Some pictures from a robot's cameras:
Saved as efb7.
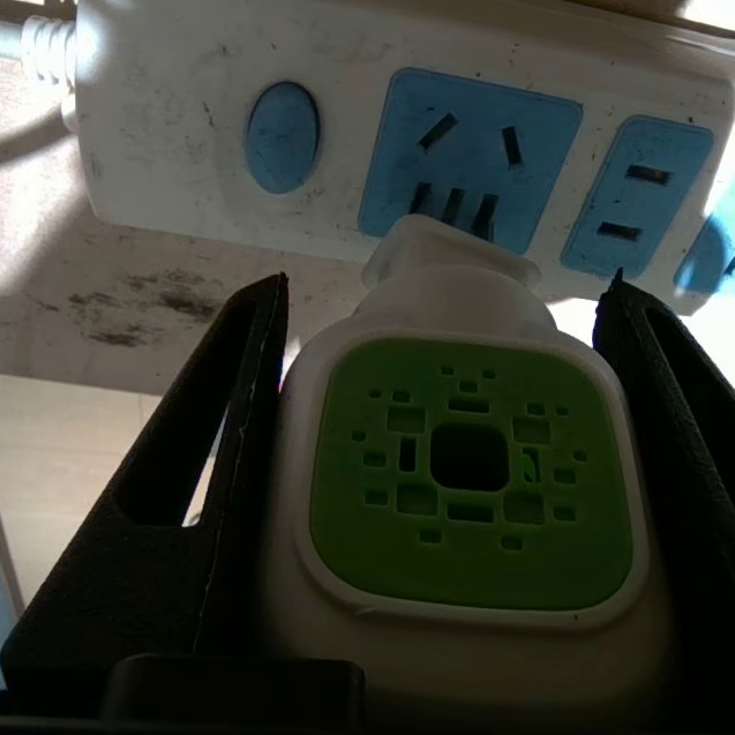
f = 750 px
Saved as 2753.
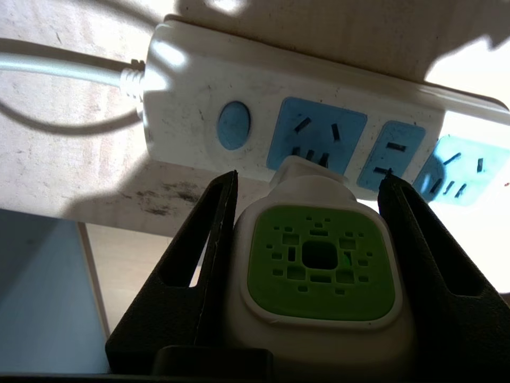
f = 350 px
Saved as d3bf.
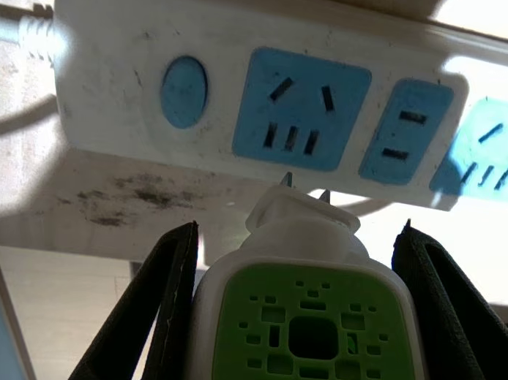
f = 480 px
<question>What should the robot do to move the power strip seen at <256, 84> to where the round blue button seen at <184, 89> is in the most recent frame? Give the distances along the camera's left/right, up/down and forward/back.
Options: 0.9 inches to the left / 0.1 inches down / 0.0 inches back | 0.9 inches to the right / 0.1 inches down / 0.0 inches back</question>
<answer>0.9 inches to the left / 0.1 inches down / 0.0 inches back</answer>
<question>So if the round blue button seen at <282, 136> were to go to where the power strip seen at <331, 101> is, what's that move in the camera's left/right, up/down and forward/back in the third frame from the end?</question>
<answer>0.4 inches to the right / 0.2 inches up / 0.1 inches back</answer>
